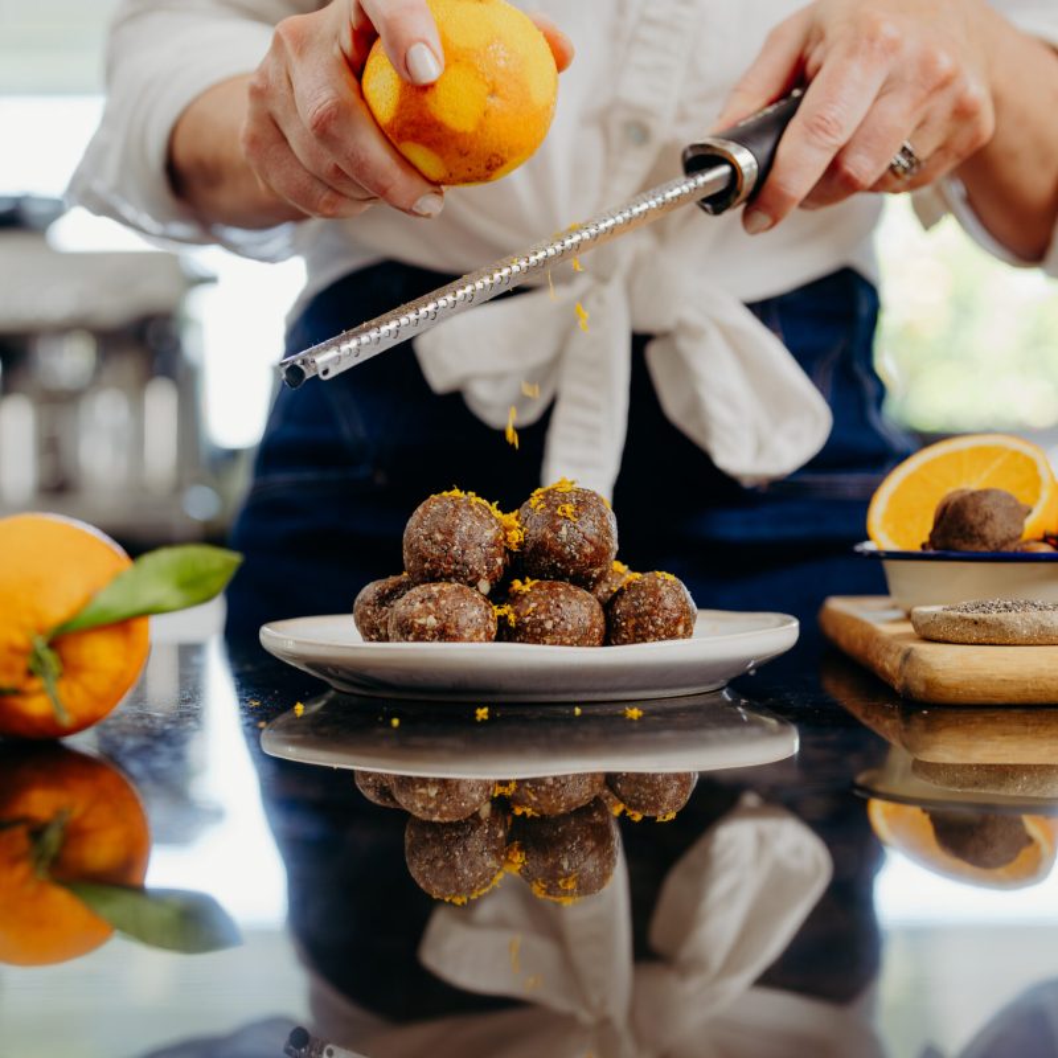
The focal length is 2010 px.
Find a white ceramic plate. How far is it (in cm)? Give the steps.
Position in the image: (530, 661)
Edges: (269, 650), (796, 638)
Apparent size = sqrt((796 - 269)^2 + (650 - 638)^2) = 527 px
True size ≈ 18.0 cm
Depth = focal length * true size / apparent size = 2010 * 18.0 / 527 = 68.7 cm
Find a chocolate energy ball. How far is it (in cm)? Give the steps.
Position in the image: (442, 615)
Edges: (389, 616), (495, 615)
Apparent size = sqrt((495 - 389)^2 + (616 - 615)^2) = 106 px
True size ≈ 3.6 cm
Depth = focal length * true size / apparent size = 2010 * 3.6 / 106 = 68.3 cm
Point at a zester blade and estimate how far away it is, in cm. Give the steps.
Position in the image: (497, 279)
Edges: (283, 378), (732, 168)
Apparent size = sqrt((732 - 283)^2 + (378 - 168)^2) = 496 px
True size ≈ 18.3 cm
Depth = focal length * true size / apparent size = 2010 * 18.3 / 496 = 74.2 cm
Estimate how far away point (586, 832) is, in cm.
55.3
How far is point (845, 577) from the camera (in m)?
0.998
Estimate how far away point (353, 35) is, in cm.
71.1
